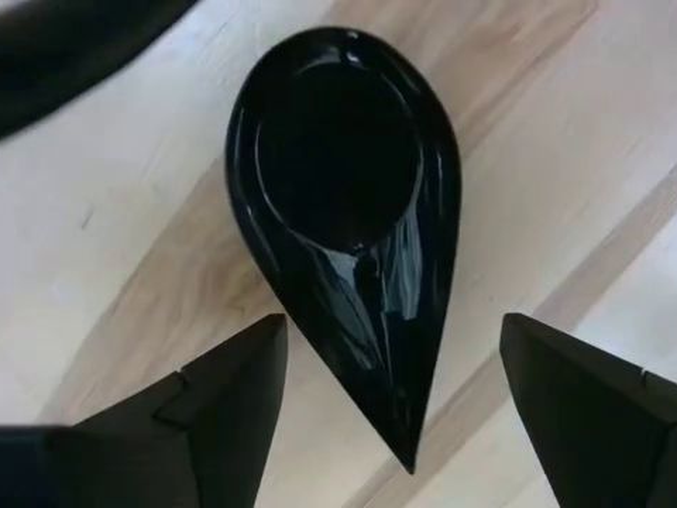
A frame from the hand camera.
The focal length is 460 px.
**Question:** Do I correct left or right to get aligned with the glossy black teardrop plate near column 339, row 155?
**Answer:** left

